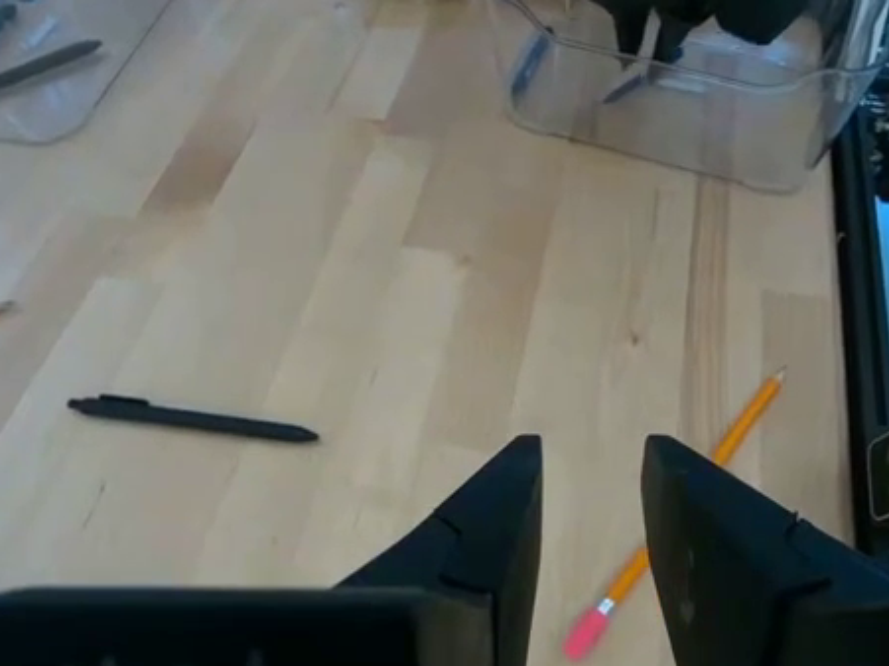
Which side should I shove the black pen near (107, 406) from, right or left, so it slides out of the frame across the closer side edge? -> right
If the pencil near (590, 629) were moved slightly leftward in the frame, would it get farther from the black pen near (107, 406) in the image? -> no
